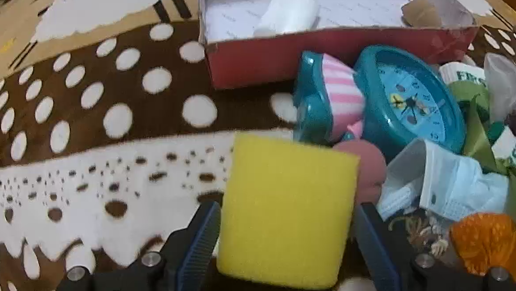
Operator: Viewed upside down, would the teal clock look lower in the photo than the yellow sponge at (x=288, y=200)?
Robot: Yes.
Operator: For a viewer looking at a mirror reflection of this photo, which item sits on the right-hand side, the teal clock or the yellow sponge?
Robot: The yellow sponge.
Operator: From the camera's view, can you rule out the teal clock being to the left of the yellow sponge?
Robot: Yes.
Operator: Were the two exactly the same model, which would appear bigger in this gripper's view, the teal clock or the yellow sponge?
Robot: The yellow sponge.
